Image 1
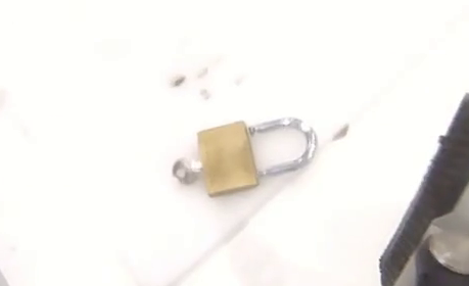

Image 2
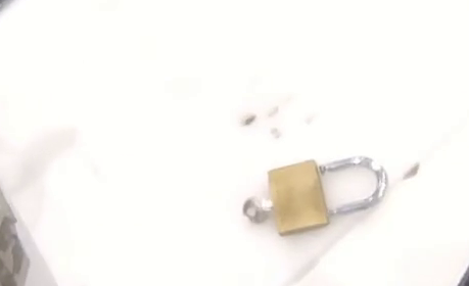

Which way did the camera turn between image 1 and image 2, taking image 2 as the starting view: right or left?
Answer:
right
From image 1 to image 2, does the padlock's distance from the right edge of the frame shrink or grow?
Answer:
shrink
